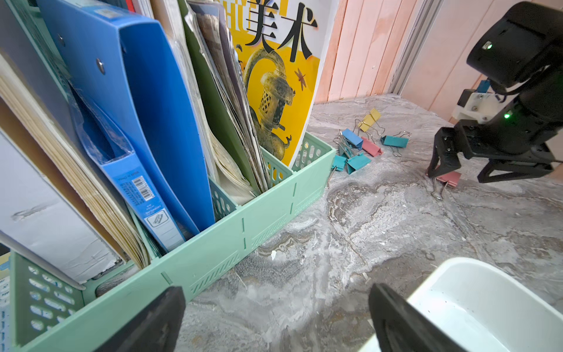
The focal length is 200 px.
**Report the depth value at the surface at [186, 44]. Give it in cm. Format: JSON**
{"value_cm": 14.4}

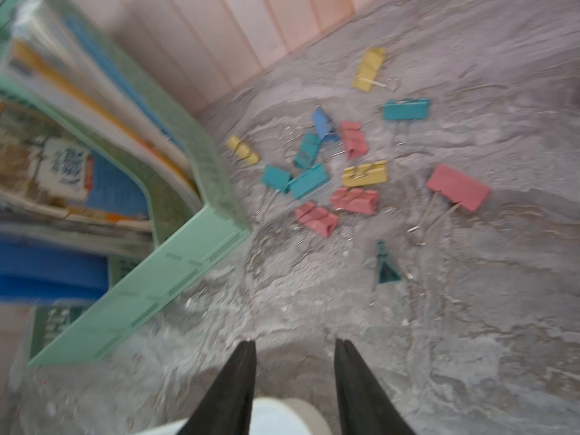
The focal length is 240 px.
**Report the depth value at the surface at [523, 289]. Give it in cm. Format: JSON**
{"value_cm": 20.0}

